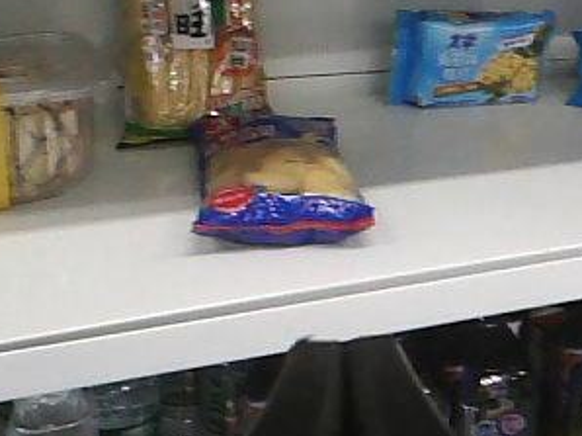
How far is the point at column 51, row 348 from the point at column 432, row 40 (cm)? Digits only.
46.3
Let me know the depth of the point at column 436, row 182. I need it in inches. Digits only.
28.6
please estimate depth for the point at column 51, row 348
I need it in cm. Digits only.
53.0
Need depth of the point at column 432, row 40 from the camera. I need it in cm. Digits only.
84.4
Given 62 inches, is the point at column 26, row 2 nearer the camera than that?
yes
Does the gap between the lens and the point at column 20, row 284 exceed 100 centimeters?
no
